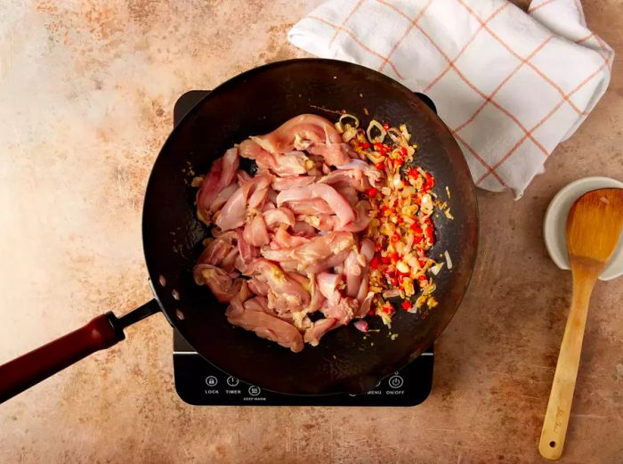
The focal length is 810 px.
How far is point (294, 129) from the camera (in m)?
0.829
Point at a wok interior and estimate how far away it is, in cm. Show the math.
Location: (186, 232)
Edges: (287, 61), (311, 393)
Size in pixels = sqrt((311 - 287)^2 + (393 - 61)^2) = 333 px
Real size: about 33.5 cm
Depth = focal length * real size / size in pixels = 810 * 33.5 / 333 = 81.5 cm
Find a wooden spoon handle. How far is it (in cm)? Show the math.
Location: (567, 368)
Edges: (549, 459), (586, 270)
Size in pixels = sqrt((586 - 549)^2 + (459 - 270)^2) = 193 px
Real size: about 20.4 cm
Depth = focal length * real size / size in pixels = 810 * 20.4 / 193 = 85.6 cm
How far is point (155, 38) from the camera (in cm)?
89.0
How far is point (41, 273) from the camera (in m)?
0.885
